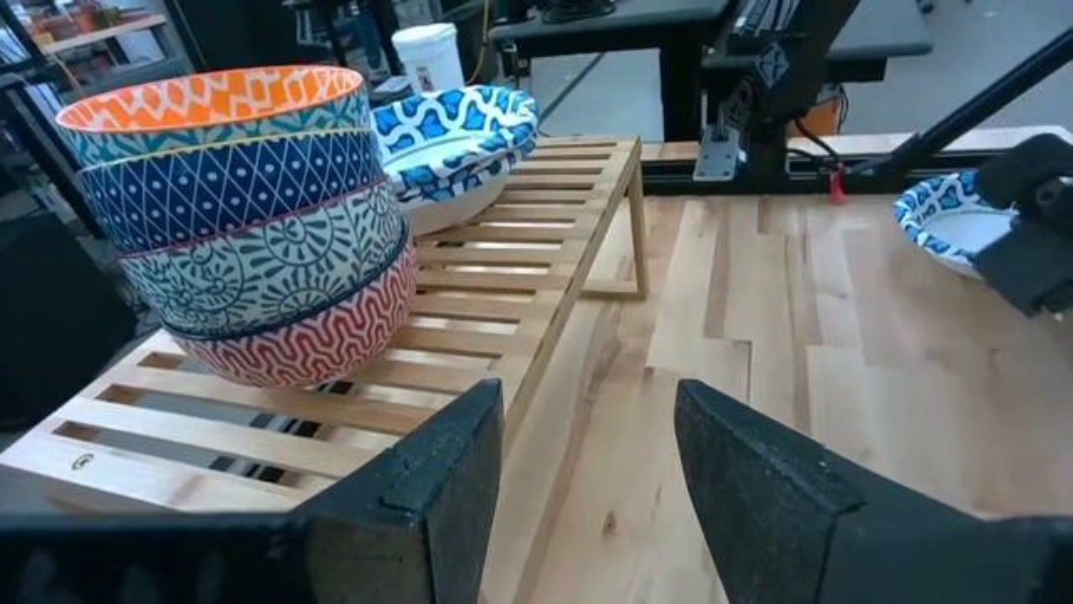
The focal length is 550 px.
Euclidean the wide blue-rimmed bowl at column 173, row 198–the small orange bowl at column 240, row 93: 114 millimetres
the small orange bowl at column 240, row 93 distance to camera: 273 millimetres
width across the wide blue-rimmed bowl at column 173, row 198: 29 millimetres
